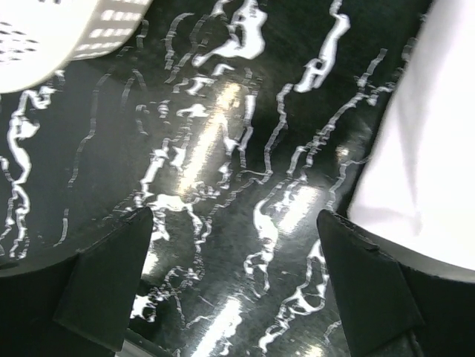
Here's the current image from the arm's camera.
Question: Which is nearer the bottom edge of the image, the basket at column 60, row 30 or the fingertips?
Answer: the fingertips

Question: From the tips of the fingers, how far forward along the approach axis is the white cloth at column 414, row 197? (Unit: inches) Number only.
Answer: 1.6

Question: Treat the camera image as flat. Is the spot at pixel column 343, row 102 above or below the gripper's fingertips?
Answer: above

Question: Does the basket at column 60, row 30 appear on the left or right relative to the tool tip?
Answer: left

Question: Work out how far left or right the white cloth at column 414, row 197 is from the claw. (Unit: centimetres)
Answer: 12.6 right

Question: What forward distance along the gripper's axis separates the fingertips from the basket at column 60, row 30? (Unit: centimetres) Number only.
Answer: 4.7

